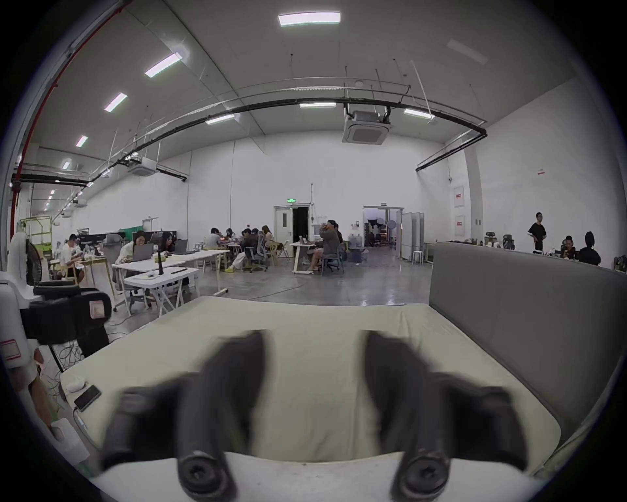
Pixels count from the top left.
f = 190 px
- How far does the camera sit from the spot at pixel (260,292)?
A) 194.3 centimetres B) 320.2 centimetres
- B)
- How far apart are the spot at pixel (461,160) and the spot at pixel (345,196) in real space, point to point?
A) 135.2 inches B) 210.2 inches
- B)
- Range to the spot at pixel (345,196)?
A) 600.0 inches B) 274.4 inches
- B)
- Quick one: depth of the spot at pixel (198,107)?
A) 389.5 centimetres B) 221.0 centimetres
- A)
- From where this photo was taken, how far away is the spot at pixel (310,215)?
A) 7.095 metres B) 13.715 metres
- A)
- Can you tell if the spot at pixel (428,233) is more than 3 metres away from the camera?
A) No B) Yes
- B)
